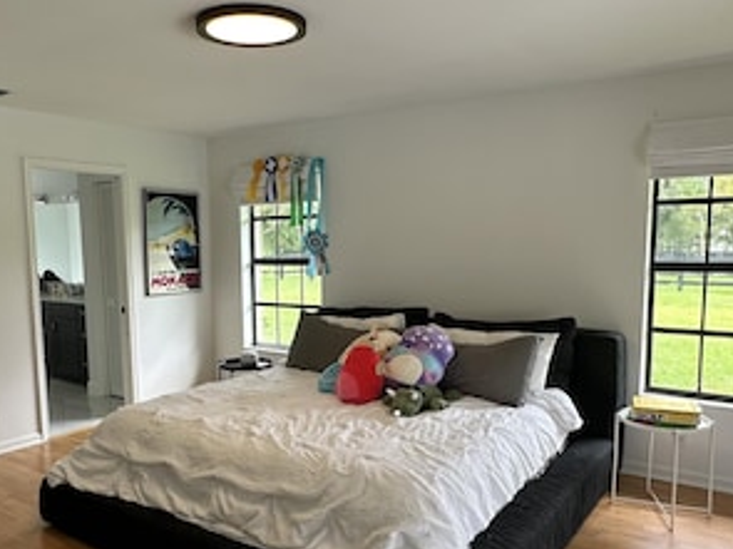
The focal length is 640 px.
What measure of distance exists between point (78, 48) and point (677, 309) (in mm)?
3391

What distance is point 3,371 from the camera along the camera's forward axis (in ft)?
13.7

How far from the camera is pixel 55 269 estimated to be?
719 cm

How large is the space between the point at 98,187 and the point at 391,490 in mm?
4075

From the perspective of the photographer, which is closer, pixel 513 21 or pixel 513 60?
pixel 513 21

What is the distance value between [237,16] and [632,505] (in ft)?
10.1

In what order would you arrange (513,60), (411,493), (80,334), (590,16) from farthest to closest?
(80,334) → (513,60) → (590,16) → (411,493)

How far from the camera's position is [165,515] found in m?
2.60

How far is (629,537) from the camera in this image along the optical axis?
3021 millimetres

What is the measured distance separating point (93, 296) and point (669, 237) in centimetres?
455

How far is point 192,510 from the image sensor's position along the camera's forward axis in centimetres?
254

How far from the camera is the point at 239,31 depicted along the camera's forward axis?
8.56 feet

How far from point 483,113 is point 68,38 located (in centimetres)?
243

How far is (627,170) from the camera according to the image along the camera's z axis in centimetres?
370

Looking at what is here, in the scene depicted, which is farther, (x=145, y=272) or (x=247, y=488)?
(x=145, y=272)

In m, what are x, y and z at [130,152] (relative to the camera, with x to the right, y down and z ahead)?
(-1.83, -0.92, 4.92)

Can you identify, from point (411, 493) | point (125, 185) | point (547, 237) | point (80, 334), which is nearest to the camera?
point (411, 493)

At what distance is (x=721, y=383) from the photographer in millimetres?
3575

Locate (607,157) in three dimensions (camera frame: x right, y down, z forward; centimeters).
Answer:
(136, -65, 375)

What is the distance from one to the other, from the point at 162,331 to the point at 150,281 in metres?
0.44

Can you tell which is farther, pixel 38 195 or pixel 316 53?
pixel 38 195

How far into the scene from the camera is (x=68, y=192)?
683 cm

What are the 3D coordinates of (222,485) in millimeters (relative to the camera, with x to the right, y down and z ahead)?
(-584, 852, 2485)
